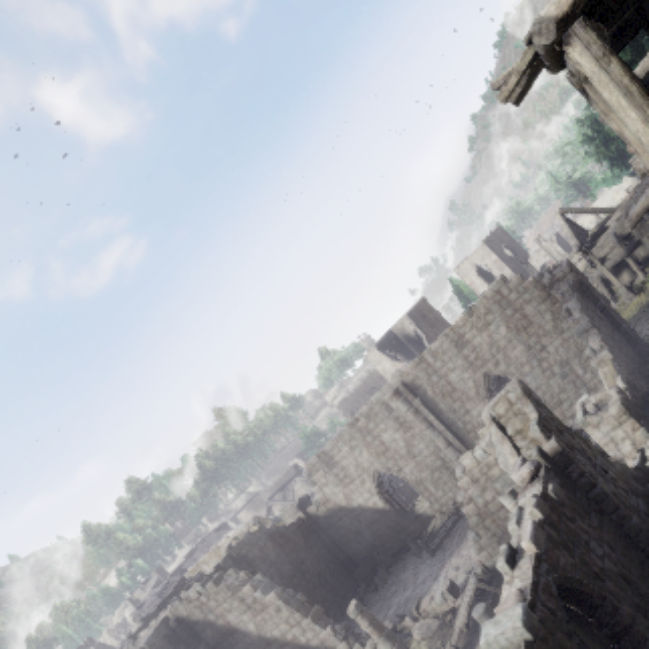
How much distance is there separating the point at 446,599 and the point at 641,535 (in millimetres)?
11342

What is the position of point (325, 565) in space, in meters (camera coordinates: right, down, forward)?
(0.35, 12.96, 34.77)

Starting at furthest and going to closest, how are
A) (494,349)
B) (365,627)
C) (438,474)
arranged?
(438,474), (494,349), (365,627)

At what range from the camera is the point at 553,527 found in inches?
437

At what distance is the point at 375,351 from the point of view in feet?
204

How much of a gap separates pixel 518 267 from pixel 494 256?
12.0ft

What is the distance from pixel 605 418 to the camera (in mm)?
17908

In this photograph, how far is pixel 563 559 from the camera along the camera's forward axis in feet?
34.7

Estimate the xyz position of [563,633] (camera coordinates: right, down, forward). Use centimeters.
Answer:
(363, 469, 908)

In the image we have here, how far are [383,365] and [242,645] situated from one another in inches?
1483

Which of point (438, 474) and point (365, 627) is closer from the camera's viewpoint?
point (365, 627)

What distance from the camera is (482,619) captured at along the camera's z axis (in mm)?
18406

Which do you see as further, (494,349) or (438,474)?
(438,474)

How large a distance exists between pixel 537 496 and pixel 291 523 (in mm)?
26518

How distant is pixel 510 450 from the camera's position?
46.4ft

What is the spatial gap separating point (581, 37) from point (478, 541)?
17758 mm

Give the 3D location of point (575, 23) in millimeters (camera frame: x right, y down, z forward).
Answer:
(2989, -3550, 7282)

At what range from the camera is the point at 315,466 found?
34.8 meters

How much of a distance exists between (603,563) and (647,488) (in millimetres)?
5036

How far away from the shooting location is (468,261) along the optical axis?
256 ft

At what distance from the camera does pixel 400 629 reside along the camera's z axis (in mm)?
24012

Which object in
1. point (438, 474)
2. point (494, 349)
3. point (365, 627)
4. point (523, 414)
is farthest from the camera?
point (438, 474)
